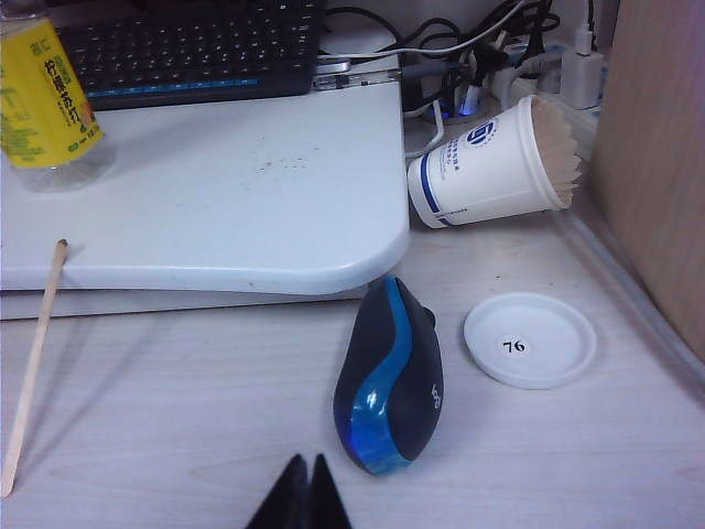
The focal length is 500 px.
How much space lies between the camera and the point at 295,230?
293mm

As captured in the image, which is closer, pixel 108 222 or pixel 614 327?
pixel 614 327

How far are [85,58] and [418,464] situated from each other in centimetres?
52.4

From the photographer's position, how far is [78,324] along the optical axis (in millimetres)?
332

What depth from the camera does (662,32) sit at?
263mm

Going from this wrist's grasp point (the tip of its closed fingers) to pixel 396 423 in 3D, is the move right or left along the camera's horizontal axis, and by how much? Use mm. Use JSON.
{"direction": "right", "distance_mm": 24}

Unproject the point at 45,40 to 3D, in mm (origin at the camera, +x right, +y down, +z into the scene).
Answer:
(-201, -143, 321)

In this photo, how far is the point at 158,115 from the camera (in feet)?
1.535

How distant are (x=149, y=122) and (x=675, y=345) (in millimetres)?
437

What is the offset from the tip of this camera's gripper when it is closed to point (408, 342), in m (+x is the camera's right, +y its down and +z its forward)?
(0.031, -0.002, 0.124)

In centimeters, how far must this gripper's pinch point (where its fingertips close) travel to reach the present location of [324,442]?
15.9

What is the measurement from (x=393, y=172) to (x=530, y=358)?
0.144 meters

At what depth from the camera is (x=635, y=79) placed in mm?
298

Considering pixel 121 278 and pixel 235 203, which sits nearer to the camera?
pixel 121 278

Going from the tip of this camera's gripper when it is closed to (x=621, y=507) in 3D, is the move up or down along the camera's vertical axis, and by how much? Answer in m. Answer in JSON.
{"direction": "down", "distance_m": 0.064}

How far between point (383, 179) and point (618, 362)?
0.563 ft

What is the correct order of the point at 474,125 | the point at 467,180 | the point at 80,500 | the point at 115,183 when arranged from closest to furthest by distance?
the point at 80,500
the point at 467,180
the point at 115,183
the point at 474,125

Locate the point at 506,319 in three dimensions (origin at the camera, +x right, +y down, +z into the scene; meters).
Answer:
(0.086, 0.033, 0.291)

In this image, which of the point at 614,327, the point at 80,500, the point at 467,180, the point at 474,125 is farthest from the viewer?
the point at 474,125

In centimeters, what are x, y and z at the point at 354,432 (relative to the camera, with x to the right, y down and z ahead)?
(-0.2, 6.9, 20.3)

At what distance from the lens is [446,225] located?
13.99 inches

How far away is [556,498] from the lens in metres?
0.214

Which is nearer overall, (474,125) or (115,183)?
(115,183)

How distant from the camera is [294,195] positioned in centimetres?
32.3

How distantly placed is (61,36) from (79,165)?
297mm

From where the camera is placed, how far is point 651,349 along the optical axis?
0.268 m

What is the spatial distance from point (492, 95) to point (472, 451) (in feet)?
1.314
